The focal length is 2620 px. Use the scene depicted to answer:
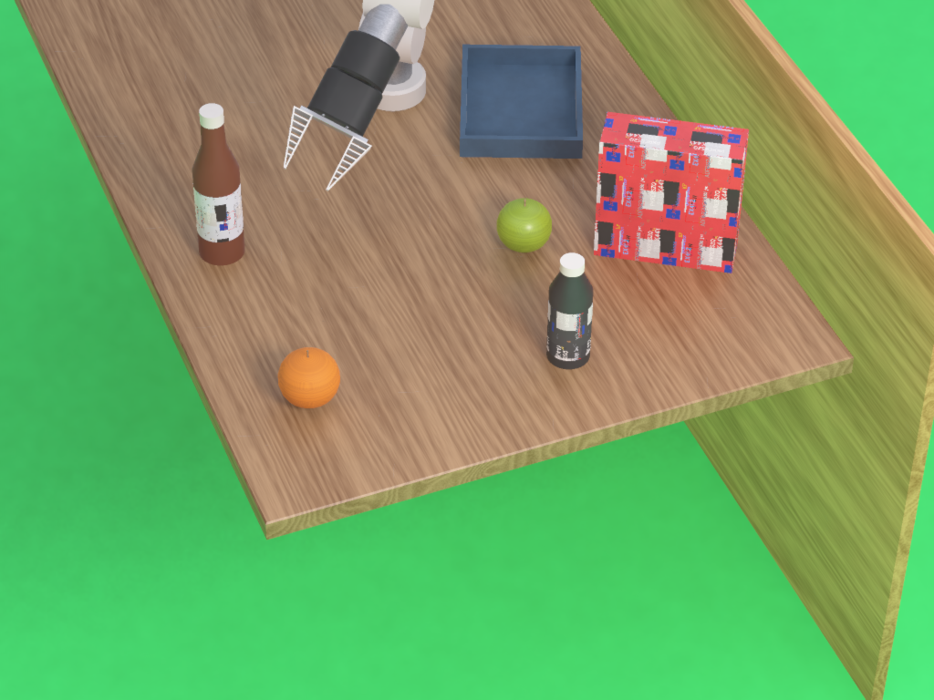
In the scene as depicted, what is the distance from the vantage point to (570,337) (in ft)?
10.56

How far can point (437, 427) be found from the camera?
318.2cm

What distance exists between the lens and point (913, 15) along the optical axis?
5.04 m

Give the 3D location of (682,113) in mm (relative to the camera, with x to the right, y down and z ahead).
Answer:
(321, -353, 3896)

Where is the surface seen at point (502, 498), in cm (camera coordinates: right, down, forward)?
(5.5, 23.2, 409.9)

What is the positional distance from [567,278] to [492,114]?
51.9 cm

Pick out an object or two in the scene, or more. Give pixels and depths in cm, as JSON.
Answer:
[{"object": "box", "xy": [669, 191], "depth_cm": 331.6}, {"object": "bottle", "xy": [569, 314], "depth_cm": 319.3}]

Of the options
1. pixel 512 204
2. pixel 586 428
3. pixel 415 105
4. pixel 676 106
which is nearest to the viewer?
pixel 586 428

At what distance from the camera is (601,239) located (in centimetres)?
339.2

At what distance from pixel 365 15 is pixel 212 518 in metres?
1.01

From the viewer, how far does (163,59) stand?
12.191 ft

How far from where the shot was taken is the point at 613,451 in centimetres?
417.5

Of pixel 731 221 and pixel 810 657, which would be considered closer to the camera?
pixel 731 221

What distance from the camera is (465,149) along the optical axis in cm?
355.1

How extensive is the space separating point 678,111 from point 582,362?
0.77m

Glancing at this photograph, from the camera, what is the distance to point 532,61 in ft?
12.15

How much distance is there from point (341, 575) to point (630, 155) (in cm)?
99.0
